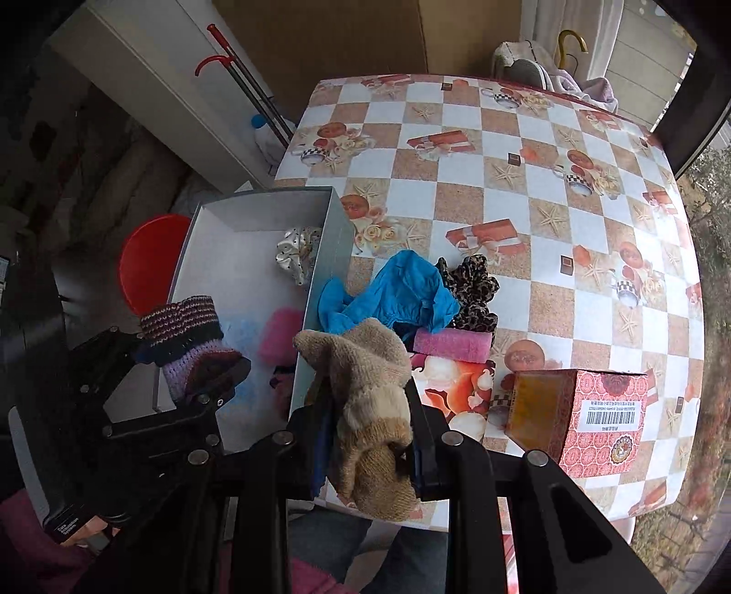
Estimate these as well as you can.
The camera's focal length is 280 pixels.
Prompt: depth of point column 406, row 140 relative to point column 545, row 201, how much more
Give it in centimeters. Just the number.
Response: 6.3

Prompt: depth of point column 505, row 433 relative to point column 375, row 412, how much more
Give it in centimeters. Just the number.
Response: 19.4

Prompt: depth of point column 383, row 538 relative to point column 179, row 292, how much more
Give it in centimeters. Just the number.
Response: 36.2

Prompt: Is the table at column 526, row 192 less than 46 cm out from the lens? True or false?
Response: true

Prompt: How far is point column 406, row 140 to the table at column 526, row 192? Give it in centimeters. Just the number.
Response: 19.8

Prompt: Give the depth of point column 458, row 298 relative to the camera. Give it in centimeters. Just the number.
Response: 29.7

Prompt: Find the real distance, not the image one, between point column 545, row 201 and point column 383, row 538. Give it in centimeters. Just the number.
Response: 94.6

